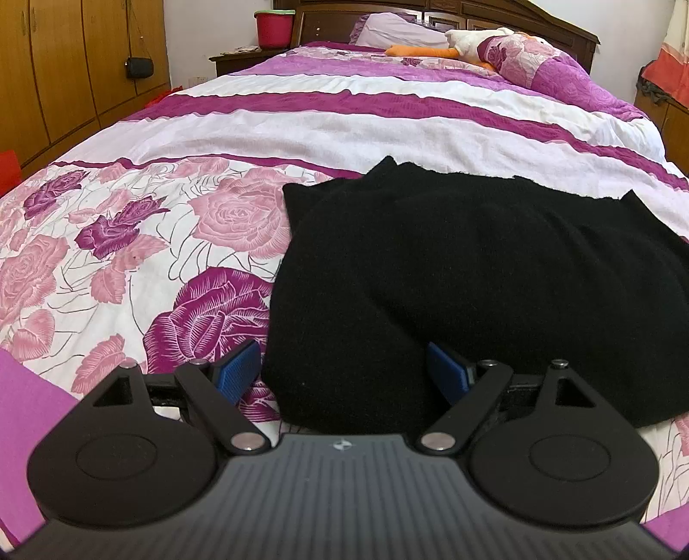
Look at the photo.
[request] Nearer to camera: pixel (334, 294), or pixel (564, 42)?
[reply] pixel (334, 294)
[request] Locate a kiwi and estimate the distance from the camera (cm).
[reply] This photo doesn't show any kiwi.
[request] Point to a floral bedspread.
[reply] (129, 267)
[request] Could you figure out which of pixel (254, 320) and the plush toy is farther away?
[reply] I'd go with the plush toy.
